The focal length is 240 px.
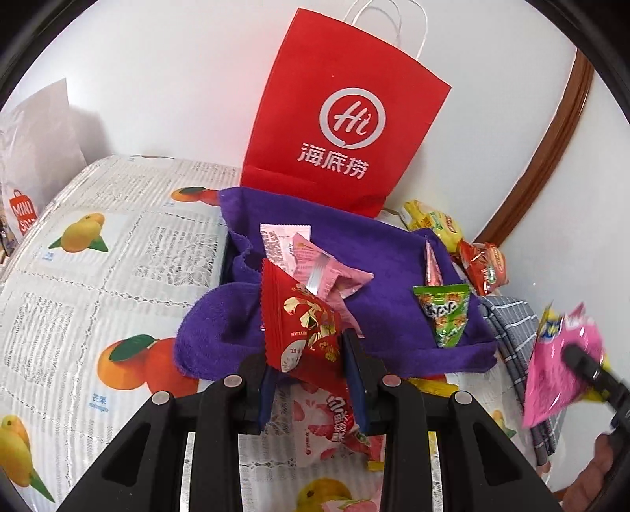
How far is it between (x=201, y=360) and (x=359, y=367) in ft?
0.34

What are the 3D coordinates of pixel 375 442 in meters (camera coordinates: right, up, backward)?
(0.044, -0.115, -0.131)

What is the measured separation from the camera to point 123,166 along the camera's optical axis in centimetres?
27.6

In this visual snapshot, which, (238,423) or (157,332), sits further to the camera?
(157,332)

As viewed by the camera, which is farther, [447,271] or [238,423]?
[447,271]

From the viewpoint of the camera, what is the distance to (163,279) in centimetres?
18.7

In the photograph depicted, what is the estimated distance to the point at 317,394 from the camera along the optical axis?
6.45 inches

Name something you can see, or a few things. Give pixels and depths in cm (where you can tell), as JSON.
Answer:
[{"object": "red packet", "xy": [303, 331], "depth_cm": 9.2}, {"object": "small pink cone packet", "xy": [432, 268], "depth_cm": 31.6}, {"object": "white bag", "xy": [28, 158]}, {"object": "green packet", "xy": [445, 311], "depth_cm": 24.1}, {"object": "red paper bag", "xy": [339, 118], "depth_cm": 24.9}, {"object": "strawberry-printed packet", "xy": [327, 429], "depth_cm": 14.0}]

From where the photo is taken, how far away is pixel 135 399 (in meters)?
0.11

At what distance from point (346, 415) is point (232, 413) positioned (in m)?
0.11

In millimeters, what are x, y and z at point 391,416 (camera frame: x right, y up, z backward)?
(27, -47, -66)

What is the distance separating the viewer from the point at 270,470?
118 mm

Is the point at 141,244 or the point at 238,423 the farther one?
the point at 141,244

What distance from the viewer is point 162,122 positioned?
29.2 centimetres

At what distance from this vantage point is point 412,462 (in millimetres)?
42

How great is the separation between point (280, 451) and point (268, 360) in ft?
0.34

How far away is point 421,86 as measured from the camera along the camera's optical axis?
216 mm

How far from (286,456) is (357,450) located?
0.161ft
